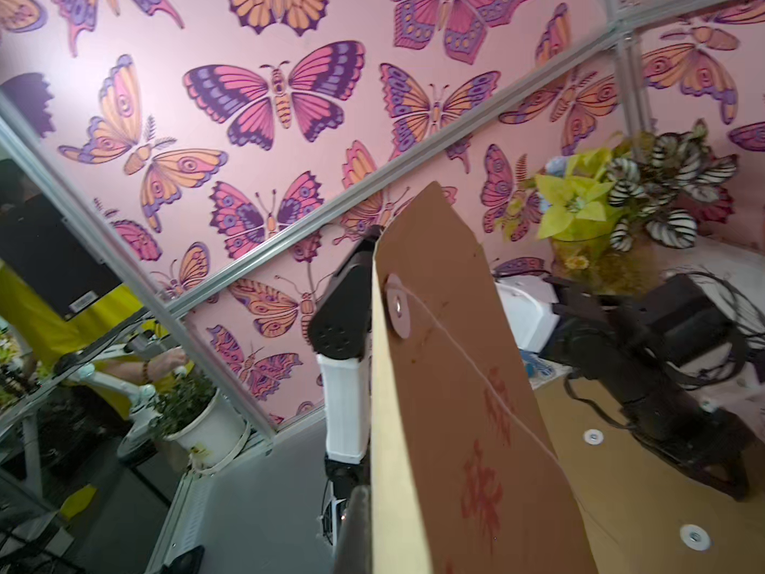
I'd like the distance from the camera to the potted plant located at x=198, y=421. Answer: It's roughly 86.9 cm from the lens.
What is the length of the potted plant located at x=198, y=421 at its widest or tallest, whichever is longer? Answer: Roughly 22.5 cm.
